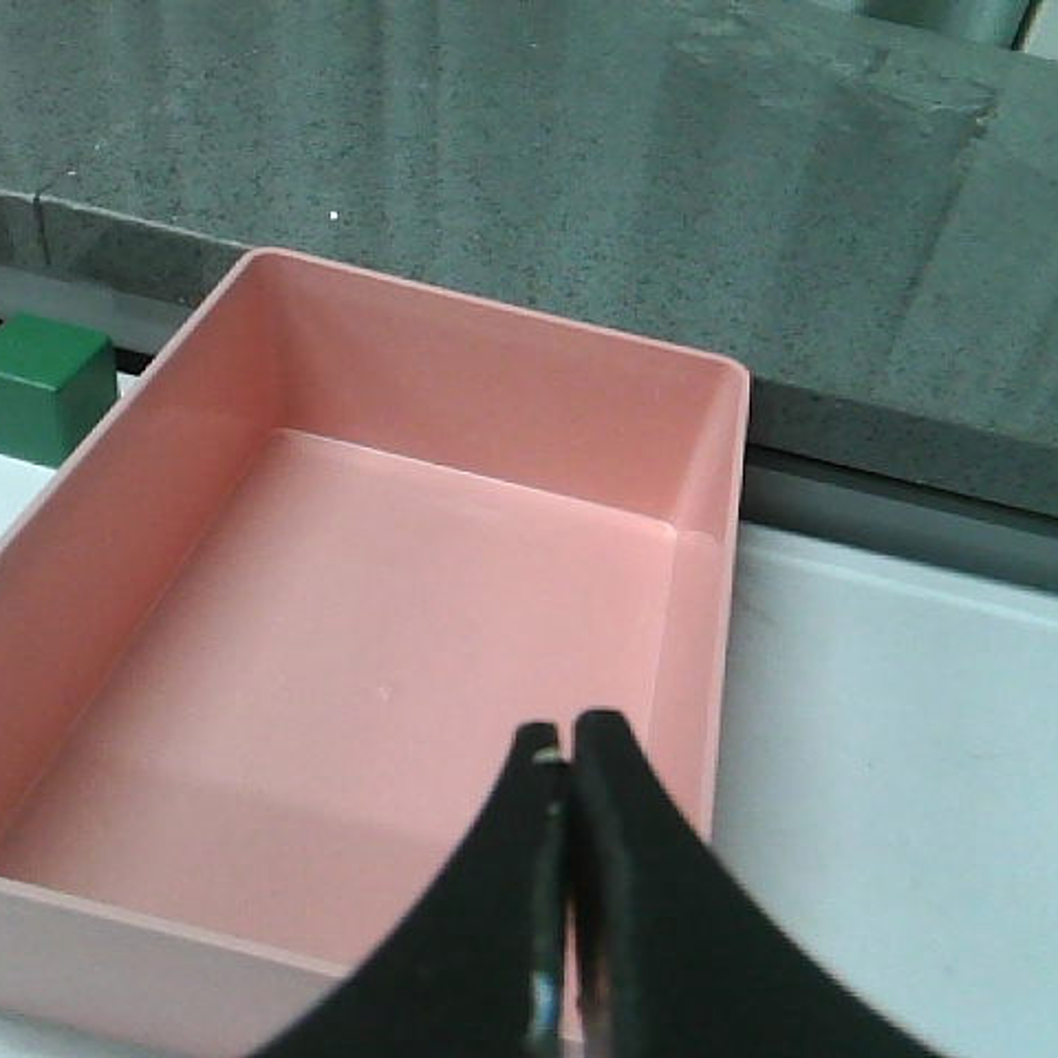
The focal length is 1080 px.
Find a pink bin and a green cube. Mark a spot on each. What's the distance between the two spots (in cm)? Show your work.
Pink bin: at (391, 519), depth ≈ 52.6 cm
Green cube: at (38, 380), depth ≈ 49.6 cm
Offset in the image plane ≈ 16.7 cm
Depth offset = 52.6 - 49.6 = 3.0 cm
Total distance = sqrt(offset in the image plane^2 + depth offset^2) = sqrt(16.7^2 + 3.0^2) = 17.0 cm
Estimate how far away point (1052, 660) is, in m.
0.542
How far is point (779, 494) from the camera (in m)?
0.568
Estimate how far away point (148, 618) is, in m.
0.457
